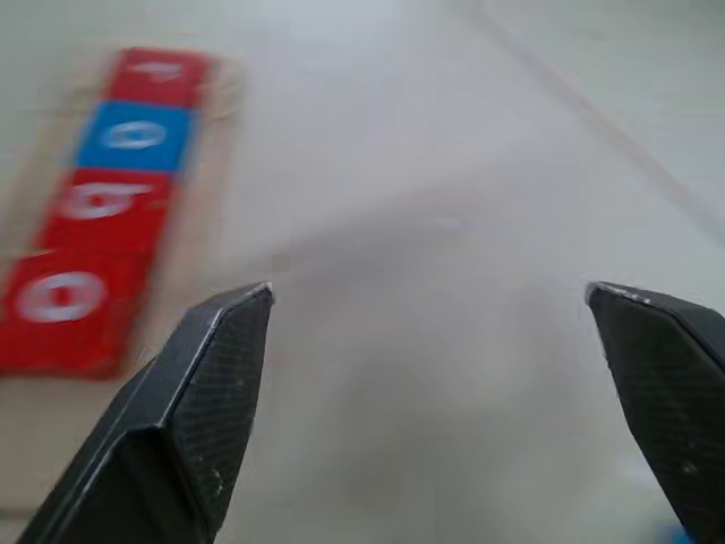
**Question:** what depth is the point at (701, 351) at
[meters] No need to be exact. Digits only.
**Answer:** 0.07

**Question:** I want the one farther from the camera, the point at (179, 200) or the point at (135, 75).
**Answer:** point at (135, 75)

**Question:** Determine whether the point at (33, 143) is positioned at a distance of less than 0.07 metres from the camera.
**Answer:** no

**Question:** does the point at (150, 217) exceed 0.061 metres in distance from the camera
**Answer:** yes

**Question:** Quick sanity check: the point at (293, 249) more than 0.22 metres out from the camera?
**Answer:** no

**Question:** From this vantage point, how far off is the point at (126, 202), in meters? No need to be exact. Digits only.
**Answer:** 0.12

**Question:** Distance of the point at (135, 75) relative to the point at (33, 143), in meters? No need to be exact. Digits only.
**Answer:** 0.04

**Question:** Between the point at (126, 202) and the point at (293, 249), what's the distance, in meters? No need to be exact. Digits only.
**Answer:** 0.05

